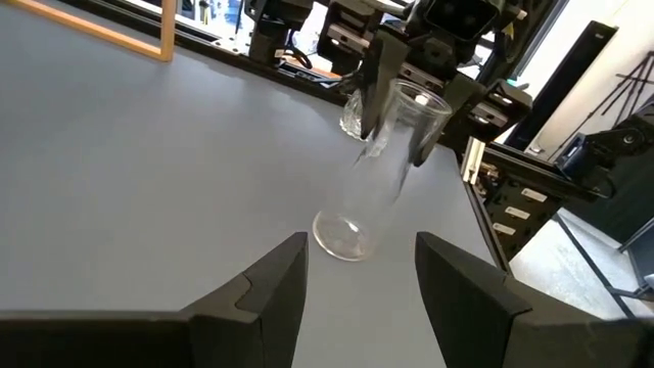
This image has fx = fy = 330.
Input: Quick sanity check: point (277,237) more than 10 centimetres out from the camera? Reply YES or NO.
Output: YES
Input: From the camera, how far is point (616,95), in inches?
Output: Depth: 118.2 inches.
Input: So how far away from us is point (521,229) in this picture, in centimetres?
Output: Close to 63.0 centimetres.
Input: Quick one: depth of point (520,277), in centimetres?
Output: That's 184.0 centimetres.
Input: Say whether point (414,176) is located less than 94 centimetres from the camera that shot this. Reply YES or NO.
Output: YES
